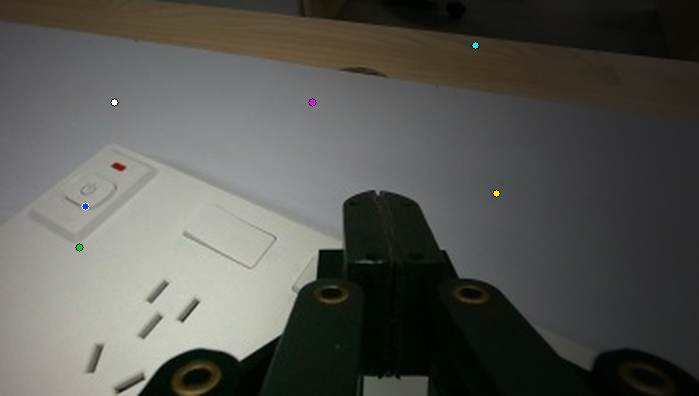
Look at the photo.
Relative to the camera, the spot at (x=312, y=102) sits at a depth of 0.223 m.
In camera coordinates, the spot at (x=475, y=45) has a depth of 0.296 m.
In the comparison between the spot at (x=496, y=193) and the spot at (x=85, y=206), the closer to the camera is the spot at (x=85, y=206).
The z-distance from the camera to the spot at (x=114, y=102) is 0.229 m.
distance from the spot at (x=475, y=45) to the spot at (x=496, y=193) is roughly 0.161 m
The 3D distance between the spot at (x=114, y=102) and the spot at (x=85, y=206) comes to 0.109 m.
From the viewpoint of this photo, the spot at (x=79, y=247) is 0.135 m away.
